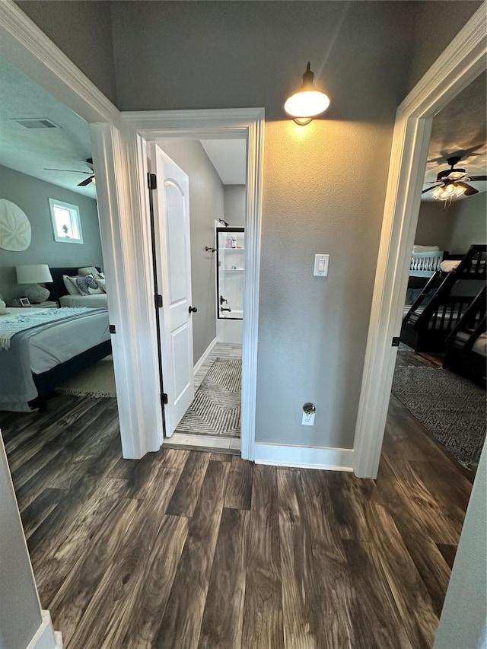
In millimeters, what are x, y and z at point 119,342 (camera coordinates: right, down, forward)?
(-784, 115, 1541)

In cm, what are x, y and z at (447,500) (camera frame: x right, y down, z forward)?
(122, 105, 147)

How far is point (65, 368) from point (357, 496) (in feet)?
8.91

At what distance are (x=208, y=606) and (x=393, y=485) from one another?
4.08 ft

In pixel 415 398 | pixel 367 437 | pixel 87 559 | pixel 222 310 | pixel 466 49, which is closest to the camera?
pixel 466 49

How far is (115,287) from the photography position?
146 cm

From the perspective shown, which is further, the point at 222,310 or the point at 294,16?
the point at 222,310

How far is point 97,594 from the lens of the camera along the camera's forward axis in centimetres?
101

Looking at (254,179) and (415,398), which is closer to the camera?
(254,179)

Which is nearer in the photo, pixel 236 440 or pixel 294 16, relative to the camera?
pixel 294 16

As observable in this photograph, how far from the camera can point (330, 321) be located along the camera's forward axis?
148 centimetres

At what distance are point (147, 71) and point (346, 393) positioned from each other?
2146mm

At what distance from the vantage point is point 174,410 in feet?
6.49

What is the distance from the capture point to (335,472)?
1652 mm

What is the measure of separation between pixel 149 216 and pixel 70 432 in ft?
5.96

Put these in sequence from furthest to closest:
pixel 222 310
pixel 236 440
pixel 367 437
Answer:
pixel 222 310 > pixel 236 440 > pixel 367 437

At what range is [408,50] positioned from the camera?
1.17 meters

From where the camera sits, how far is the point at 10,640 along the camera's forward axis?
2.31 feet

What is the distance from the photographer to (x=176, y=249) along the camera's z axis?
1903 millimetres

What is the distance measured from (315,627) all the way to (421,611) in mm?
445

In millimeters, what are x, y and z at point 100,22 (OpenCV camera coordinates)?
(-681, -1443, 1168)

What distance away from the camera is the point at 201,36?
1.22 meters

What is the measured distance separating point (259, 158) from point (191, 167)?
1597mm
